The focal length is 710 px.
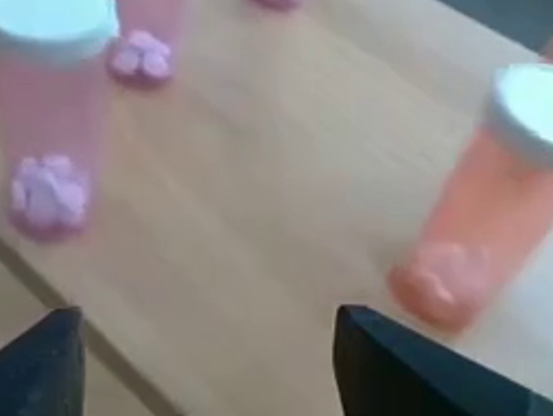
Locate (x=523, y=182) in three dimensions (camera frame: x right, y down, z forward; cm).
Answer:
(4.5, -0.5, 14.2)

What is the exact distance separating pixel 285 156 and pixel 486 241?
0.221 ft

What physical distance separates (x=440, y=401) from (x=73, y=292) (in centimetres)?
10.5

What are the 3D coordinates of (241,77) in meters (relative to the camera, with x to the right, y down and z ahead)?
(-0.012, -0.042, 0.228)

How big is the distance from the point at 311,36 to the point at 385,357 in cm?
18.1

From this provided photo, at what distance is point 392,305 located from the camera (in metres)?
0.18

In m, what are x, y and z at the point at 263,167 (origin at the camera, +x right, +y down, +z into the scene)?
(-0.005, -0.011, 0.204)

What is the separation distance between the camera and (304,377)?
162 millimetres

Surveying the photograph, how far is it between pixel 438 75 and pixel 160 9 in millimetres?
101

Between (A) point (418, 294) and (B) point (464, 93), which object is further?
(B) point (464, 93)

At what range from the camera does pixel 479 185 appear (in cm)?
15.3

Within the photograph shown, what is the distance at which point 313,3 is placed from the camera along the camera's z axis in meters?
0.27

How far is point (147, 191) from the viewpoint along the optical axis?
0.19m

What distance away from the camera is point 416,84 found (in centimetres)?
24.7

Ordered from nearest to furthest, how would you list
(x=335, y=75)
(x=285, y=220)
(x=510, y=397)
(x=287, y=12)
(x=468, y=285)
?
(x=510, y=397), (x=468, y=285), (x=285, y=220), (x=335, y=75), (x=287, y=12)

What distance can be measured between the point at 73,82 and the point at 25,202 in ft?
0.14

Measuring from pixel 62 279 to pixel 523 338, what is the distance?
0.371 ft

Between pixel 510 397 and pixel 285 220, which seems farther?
pixel 285 220

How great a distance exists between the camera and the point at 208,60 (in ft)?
0.76

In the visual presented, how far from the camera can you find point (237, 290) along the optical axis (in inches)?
6.81

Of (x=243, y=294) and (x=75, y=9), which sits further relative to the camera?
(x=243, y=294)

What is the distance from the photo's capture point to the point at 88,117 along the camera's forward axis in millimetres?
149

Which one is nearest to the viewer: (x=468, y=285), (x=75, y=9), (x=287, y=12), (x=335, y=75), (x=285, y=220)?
(x=75, y=9)
